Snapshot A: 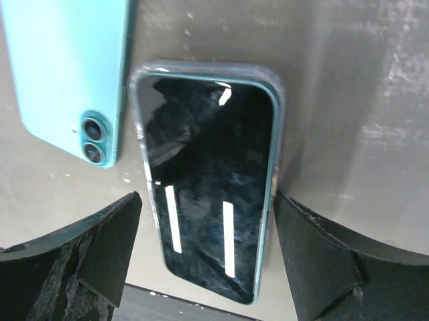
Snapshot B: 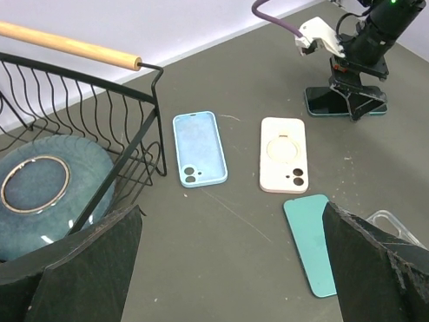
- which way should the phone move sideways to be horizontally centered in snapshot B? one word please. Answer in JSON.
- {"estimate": "left"}
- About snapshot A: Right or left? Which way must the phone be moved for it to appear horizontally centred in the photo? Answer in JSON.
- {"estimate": "right"}
